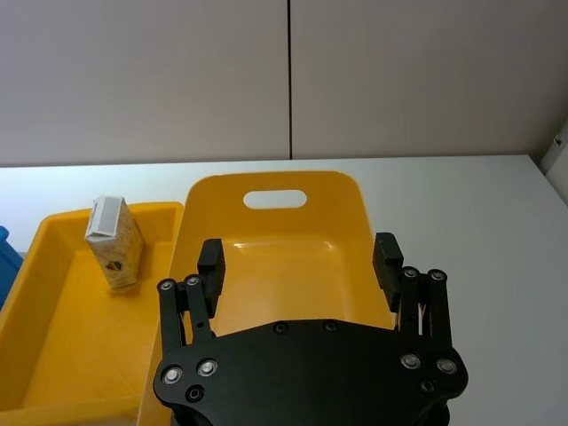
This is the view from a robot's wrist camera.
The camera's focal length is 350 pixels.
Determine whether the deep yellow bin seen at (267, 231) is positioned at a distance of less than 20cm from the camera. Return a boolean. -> false
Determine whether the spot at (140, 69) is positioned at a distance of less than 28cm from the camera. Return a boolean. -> false
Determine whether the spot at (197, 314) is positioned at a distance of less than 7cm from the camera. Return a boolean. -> false
